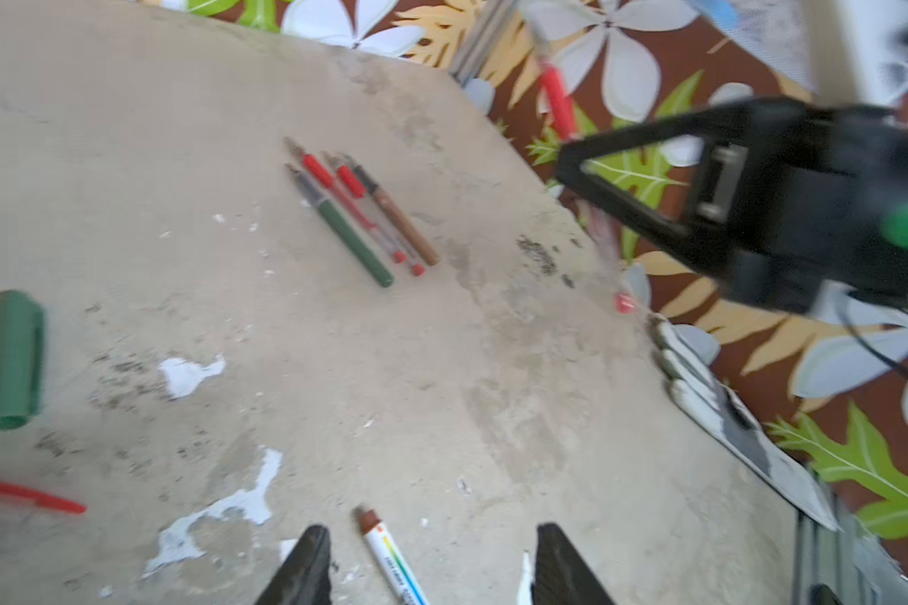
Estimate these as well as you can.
(1) Estimate how much forward motion is left before the fingertips draw level with the capped white-and-brown pen at <412, 603>. In cm, please.
Solution: about 7.1 cm
(2) How far should the hand move laterally to line up with the capped white-and-brown pen at <412, 603> in cm?
Solution: 1.0 cm to the left
